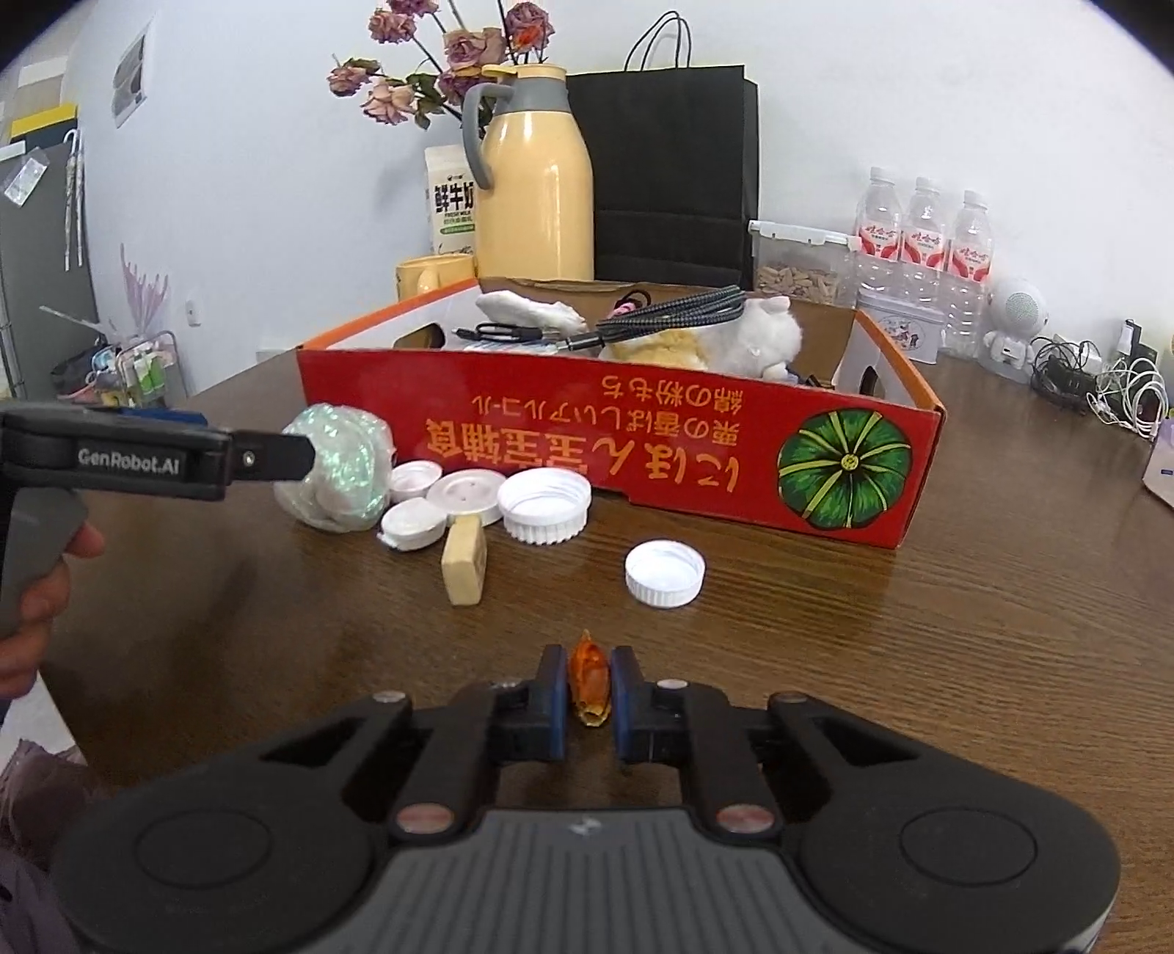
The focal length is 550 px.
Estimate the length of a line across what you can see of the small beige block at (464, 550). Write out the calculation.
True span: about 3.7 cm
Edge pixels: (464, 514), (464, 606)
Apparent span = 606 - 514 = 92 px
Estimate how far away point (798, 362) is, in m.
0.402
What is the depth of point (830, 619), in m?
0.193
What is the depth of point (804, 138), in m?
0.536
